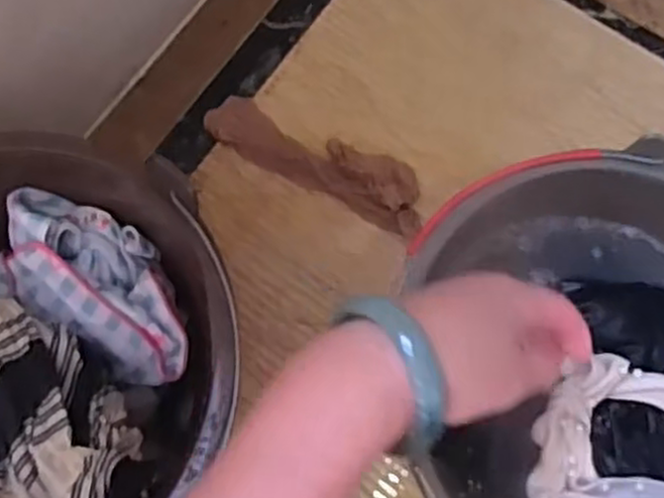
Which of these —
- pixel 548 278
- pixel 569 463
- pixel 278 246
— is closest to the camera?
pixel 569 463

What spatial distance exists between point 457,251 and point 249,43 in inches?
10.98

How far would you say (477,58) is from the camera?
63.5 cm

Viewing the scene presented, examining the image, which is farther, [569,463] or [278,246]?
[278,246]

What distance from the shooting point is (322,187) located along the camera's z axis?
0.610m

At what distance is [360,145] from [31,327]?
0.298 meters

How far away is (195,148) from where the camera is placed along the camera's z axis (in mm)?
620

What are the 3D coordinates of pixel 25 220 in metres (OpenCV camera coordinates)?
(-0.186, -0.018, 0.450)

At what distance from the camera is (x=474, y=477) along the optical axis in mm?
480

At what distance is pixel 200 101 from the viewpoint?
63.1 cm

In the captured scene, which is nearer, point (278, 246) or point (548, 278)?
point (548, 278)

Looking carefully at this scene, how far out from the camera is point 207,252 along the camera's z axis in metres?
0.425

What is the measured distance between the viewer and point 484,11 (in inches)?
25.30

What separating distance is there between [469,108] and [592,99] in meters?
0.106

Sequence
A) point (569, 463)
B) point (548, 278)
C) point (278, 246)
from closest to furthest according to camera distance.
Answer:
1. point (569, 463)
2. point (548, 278)
3. point (278, 246)

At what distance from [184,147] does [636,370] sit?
378 millimetres

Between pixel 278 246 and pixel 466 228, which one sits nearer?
pixel 466 228

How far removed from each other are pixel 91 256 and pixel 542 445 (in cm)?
29.9

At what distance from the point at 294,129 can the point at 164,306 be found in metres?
0.209

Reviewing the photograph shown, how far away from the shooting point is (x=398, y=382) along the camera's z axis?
0.289 m

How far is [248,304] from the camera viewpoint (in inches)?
23.05

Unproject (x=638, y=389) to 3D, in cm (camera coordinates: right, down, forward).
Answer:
(19.4, 8.7, 48.9)

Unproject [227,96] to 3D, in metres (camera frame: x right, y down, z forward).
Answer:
(-0.090, -0.133, 0.632)
